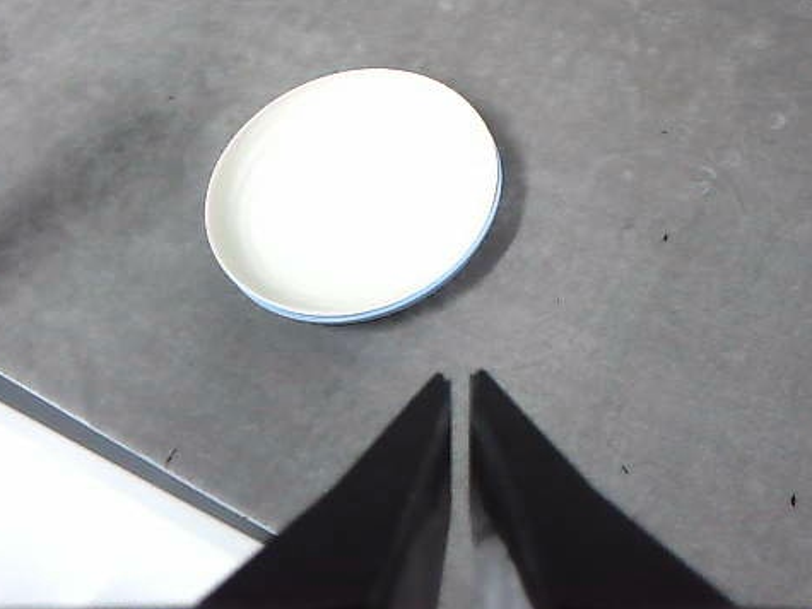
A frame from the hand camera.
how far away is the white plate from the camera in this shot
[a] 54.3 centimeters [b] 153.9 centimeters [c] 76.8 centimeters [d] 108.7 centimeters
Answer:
a
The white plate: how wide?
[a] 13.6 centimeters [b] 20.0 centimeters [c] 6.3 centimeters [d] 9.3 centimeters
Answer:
b
